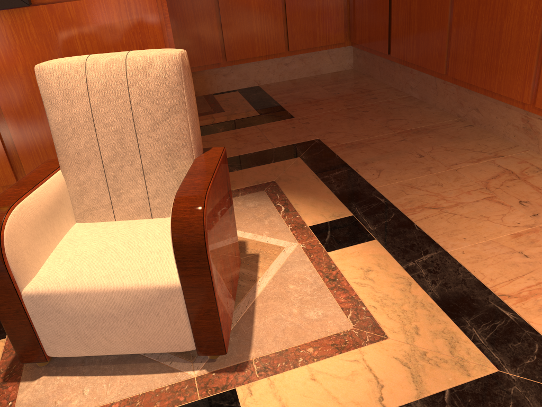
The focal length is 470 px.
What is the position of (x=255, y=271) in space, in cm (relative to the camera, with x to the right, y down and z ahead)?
(-7, 38, 205)

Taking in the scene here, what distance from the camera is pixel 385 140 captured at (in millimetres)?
3176

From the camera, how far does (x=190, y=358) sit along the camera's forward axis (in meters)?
1.65

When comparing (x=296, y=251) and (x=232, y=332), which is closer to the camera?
(x=232, y=332)

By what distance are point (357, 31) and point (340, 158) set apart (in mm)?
2058

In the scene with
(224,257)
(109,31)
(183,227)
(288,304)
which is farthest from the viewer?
(109,31)

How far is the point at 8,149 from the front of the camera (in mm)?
2159

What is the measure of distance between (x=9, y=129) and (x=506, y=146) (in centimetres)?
276

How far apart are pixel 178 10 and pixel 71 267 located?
317 centimetres

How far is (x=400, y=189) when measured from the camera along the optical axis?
8.38 feet

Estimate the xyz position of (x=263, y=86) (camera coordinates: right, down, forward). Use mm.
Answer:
(-76, -978, 4656)

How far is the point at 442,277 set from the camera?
189 cm

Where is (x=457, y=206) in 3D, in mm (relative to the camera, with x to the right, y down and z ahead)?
(933, 109, 2352)

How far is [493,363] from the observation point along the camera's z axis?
4.93ft

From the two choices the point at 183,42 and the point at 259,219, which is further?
the point at 183,42

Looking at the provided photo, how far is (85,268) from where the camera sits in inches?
60.6

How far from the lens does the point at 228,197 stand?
1823mm

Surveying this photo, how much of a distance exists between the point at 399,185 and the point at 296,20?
8.20ft

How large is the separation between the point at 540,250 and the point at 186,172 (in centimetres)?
151

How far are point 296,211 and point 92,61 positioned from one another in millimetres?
1252

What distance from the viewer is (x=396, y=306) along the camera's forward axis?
178 cm

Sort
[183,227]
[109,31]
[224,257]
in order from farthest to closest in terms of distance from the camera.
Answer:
[109,31]
[224,257]
[183,227]

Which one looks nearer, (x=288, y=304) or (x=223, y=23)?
(x=288, y=304)
